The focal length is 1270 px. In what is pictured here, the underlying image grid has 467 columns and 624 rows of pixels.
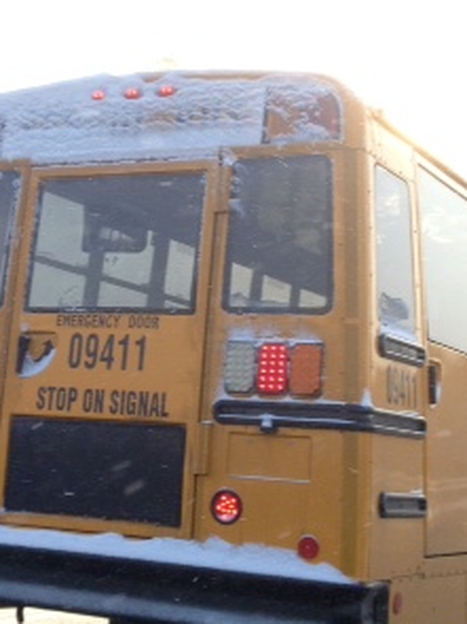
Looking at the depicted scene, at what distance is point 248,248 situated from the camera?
564 cm

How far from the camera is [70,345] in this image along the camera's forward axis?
229 inches

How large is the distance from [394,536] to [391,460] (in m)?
0.31

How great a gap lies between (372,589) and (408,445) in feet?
2.35

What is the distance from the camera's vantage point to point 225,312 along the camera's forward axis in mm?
5557

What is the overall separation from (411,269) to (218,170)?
99 centimetres

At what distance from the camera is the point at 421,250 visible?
600 centimetres

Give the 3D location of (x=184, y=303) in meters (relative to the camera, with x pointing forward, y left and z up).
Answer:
(5.66, 0.22, 0.04)

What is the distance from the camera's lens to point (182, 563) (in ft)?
17.5

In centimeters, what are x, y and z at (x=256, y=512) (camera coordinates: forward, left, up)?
(529, -9, -82)

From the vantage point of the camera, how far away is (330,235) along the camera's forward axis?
5449 mm

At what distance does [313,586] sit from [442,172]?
2330mm

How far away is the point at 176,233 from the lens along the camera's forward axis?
578 cm

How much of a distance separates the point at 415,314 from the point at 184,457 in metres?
1.27

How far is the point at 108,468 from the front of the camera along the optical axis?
562cm

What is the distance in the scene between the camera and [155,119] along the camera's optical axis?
5933 mm

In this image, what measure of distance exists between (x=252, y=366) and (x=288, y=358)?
163 millimetres

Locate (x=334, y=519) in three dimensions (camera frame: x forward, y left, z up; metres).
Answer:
(5.12, -0.40, -0.81)
